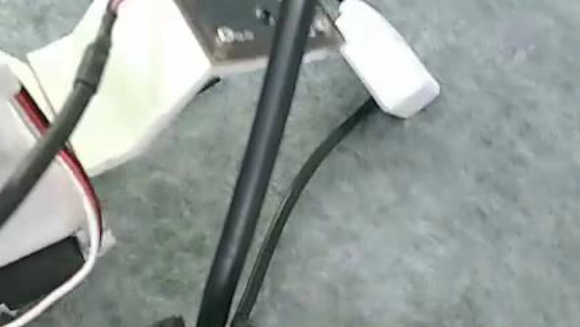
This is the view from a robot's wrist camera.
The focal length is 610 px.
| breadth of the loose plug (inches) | 1.1 |
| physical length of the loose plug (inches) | 2.4 |
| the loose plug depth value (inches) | 10.9 |
